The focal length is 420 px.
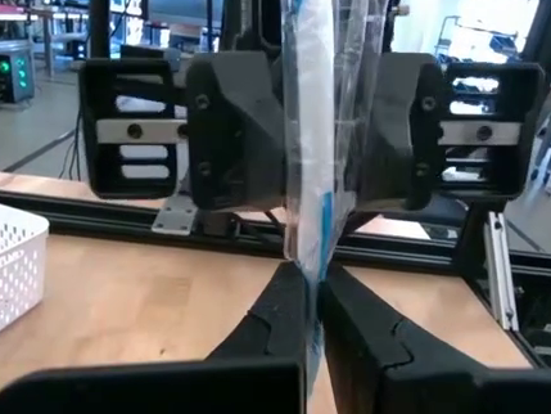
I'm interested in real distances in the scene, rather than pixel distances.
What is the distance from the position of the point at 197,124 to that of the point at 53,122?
4131mm

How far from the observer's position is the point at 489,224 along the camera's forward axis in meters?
0.550

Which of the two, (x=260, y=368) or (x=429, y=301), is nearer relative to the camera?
(x=260, y=368)

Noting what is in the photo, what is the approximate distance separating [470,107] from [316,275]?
0.123m

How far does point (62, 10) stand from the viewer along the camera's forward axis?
483.2cm

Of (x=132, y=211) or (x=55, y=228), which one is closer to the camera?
(x=55, y=228)

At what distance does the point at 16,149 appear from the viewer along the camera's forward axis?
2.974 meters

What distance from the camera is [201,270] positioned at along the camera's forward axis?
513mm

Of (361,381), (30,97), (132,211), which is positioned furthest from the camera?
(30,97)

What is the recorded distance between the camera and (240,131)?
150 millimetres

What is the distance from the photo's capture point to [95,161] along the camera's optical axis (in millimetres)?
170

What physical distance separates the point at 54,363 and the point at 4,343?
0.053 m

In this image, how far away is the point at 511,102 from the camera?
0.573 ft

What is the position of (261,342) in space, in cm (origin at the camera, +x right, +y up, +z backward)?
(-0.2, -2.1, -6.6)

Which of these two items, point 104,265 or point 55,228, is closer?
point 104,265

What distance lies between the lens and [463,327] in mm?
487

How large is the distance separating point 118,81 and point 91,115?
18mm

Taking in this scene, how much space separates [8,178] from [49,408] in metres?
0.744

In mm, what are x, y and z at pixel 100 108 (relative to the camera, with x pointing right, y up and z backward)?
(-71, 40, -168)

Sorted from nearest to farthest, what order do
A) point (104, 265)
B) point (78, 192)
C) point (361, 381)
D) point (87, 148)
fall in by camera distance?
point (361, 381), point (87, 148), point (104, 265), point (78, 192)

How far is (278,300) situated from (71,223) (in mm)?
533

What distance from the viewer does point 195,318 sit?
0.432 m

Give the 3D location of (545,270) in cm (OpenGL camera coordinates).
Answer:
(39.8, -9.4, -61.0)
